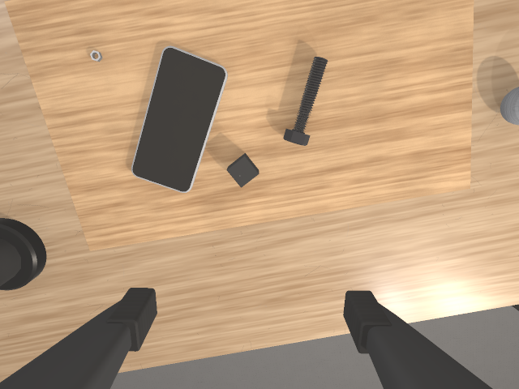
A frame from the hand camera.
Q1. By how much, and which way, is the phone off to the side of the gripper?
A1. left by 8.5 centimetres

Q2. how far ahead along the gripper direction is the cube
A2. 24.0 centimetres

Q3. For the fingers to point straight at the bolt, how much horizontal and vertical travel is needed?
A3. right by 5.6 centimetres, up by 7.1 centimetres

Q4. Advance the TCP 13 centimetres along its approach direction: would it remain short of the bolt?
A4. yes

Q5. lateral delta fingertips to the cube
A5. left by 1.4 centimetres

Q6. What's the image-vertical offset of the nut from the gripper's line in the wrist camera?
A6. up by 11.9 centimetres

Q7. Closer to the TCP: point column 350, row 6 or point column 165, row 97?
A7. point column 165, row 97

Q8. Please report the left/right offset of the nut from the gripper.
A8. left by 17.4 centimetres

